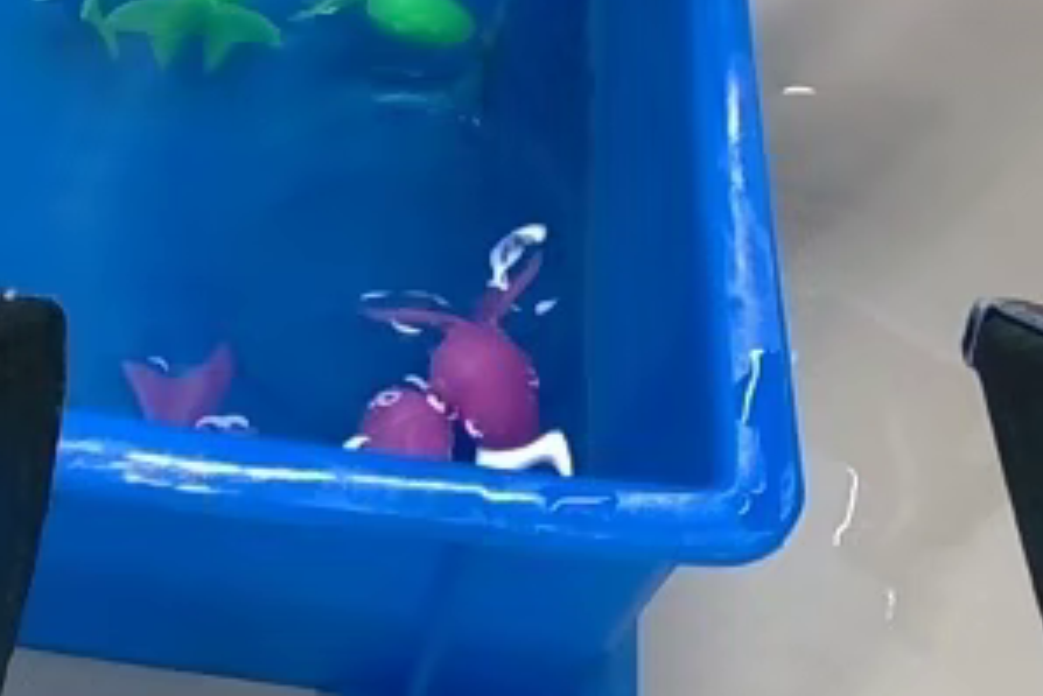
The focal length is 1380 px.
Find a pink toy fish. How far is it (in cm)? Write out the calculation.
Location: (176, 396)
Endpoints: (139, 397), (232, 380)
Apparent size = √((232 − 139)² + (397 − 380)²) = 95 px
Real size ≈ 1.6 cm
Depth = focal length × real size / apparent size = 1380 × 1.6 / 95 = 23.2 cm
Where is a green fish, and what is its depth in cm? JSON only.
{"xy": [418, 12], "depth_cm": 28.9}
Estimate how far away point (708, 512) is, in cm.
16.7
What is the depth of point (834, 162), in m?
0.320
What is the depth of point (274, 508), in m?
0.160
